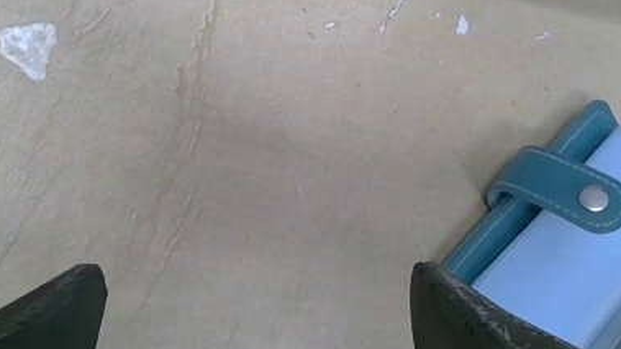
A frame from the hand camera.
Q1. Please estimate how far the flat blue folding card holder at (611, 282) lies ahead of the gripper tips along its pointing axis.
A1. 2.2 inches

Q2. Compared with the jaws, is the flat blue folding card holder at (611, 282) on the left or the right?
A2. Right

